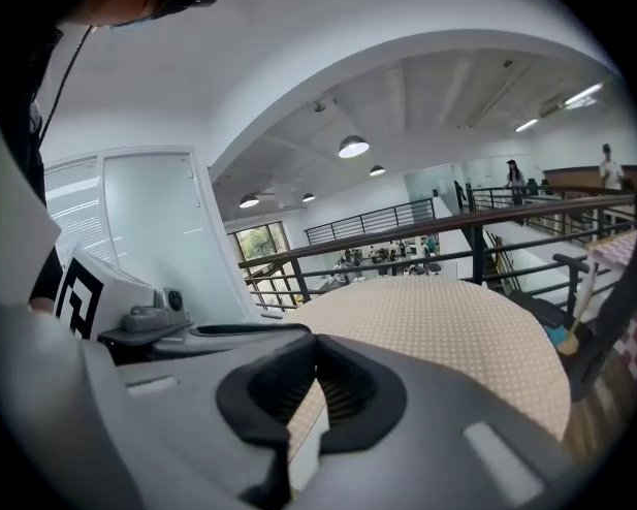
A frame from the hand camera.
point 363,129 depth (from camera): 13.5 feet
point 252,311 depth (from camera): 5.6 feet
point 199,306 depth (from camera): 4.1 feet
point 435,131 depth (from camera): 13.4 feet
point 292,151 depth (from camera): 14.3 feet
